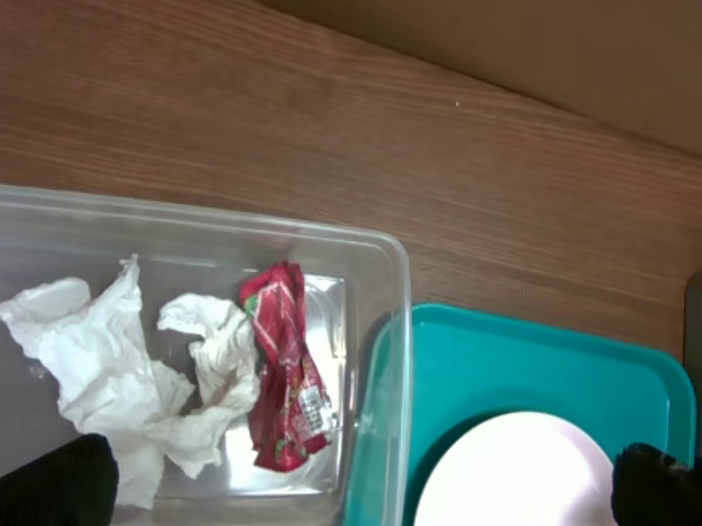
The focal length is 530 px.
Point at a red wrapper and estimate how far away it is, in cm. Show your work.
Position in the image: (282, 367)
Edges: (277, 263), (295, 468)
Apparent size = √((295 - 277)² + (468 - 263)²) = 206 px
Actual size ≈ 13.5 cm
Depth = focal length × actual size / apparent size = 530 × 13.5 / 206 = 34.7 cm
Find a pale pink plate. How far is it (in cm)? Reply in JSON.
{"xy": [511, 496], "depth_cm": 41.4}
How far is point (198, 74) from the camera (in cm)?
40.6
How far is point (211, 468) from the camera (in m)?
0.351
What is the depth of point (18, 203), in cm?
26.8
